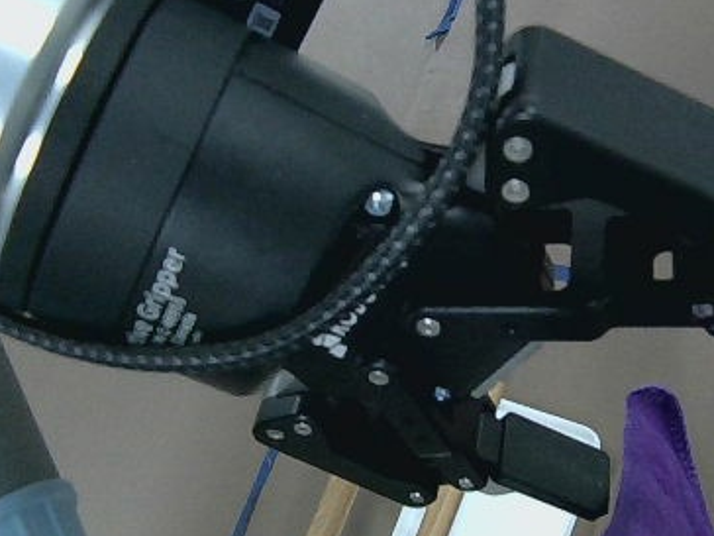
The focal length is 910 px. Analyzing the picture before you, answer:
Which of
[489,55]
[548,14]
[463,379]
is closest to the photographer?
[489,55]

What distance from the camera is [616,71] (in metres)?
0.190

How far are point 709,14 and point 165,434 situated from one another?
1.615ft

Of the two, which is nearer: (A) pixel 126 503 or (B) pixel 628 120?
(B) pixel 628 120

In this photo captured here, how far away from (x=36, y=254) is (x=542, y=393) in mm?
409

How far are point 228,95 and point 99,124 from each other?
2.5 centimetres

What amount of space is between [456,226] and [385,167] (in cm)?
2.1

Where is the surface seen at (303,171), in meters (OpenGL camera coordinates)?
(-0.011, 0.019, -0.186)

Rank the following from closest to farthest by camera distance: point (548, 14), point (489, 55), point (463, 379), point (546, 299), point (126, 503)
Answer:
point (489, 55) < point (546, 299) < point (463, 379) < point (548, 14) < point (126, 503)

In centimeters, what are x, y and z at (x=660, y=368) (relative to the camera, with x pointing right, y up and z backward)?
(17.5, -5.8, -51.1)

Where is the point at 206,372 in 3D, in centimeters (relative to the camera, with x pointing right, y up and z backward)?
(-3.2, -2.2, -19.7)

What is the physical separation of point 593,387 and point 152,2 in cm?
40.8

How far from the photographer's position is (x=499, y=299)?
20.3cm

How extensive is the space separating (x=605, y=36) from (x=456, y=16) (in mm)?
129

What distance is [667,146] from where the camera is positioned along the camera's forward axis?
18.1cm

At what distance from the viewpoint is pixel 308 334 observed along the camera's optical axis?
18.9 cm

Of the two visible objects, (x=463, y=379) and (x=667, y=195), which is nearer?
(x=667, y=195)

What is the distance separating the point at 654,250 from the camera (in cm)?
19.0

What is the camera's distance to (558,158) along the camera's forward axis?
17.7 cm

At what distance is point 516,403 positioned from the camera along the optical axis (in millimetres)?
554

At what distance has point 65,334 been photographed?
196 mm

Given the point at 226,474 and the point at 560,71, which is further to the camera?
the point at 226,474

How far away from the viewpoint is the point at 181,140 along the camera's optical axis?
0.183 metres
